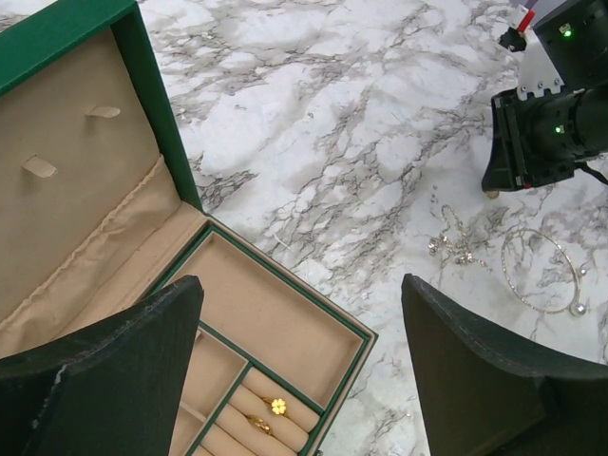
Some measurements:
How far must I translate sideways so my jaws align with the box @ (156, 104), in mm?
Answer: 86 left
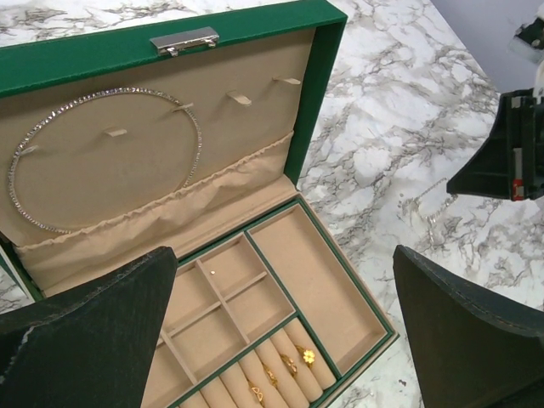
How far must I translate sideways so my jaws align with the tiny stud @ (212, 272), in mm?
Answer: 68 left
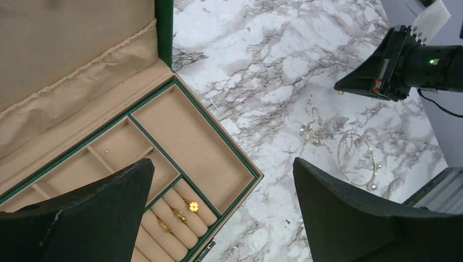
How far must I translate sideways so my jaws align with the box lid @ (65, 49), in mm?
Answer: 114 left
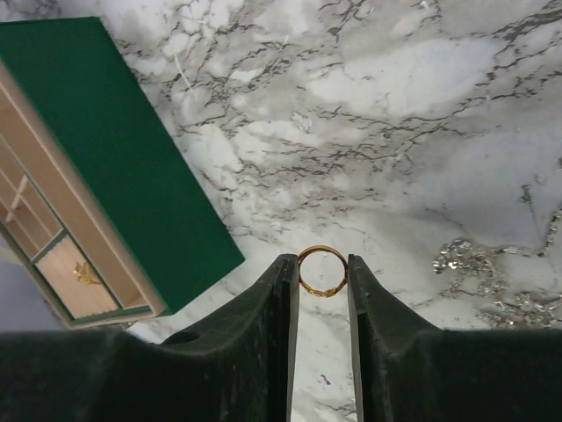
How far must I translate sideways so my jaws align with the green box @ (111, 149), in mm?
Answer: 120 left
